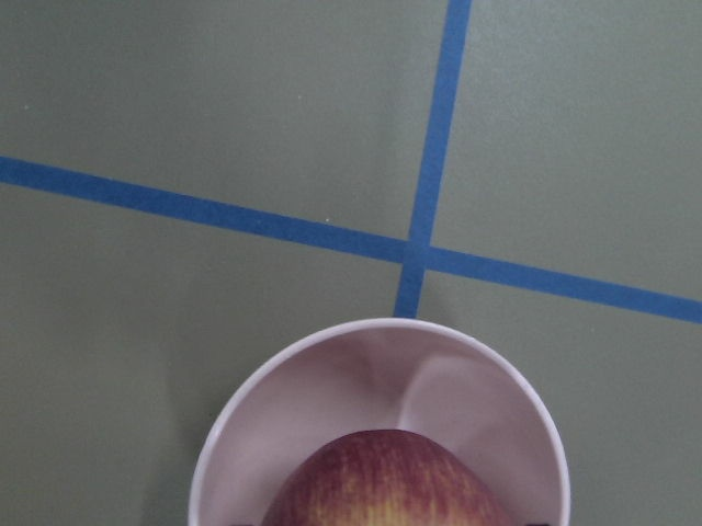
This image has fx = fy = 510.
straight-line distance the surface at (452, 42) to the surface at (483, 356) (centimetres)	13.3
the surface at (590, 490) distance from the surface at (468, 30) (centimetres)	20.8
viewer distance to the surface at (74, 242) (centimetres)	19.9
